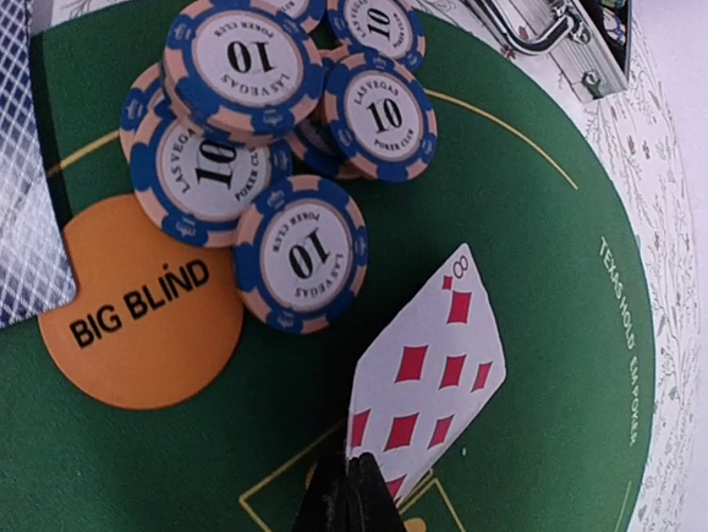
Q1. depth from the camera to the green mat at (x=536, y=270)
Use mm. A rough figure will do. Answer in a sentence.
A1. The distance from the camera to the green mat at (x=536, y=270) is 166 millimetres.

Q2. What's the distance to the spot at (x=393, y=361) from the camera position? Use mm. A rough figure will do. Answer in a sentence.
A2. The photo places the spot at (x=393, y=361) at a depth of 111 millimetres.

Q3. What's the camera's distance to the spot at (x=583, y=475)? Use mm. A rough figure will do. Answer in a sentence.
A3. The depth at the spot at (x=583, y=475) is 196 millimetres.

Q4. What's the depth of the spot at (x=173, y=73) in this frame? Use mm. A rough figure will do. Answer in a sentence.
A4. The range from the camera to the spot at (x=173, y=73) is 75 millimetres.

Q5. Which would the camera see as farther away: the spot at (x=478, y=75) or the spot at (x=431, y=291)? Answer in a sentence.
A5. Out of the spot at (x=478, y=75) and the spot at (x=431, y=291), the one further from the camera is the spot at (x=478, y=75).

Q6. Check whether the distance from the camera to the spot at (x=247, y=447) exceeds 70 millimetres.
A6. yes

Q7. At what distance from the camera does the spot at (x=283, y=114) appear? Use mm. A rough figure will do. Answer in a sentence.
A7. The depth at the spot at (x=283, y=114) is 89 millimetres.

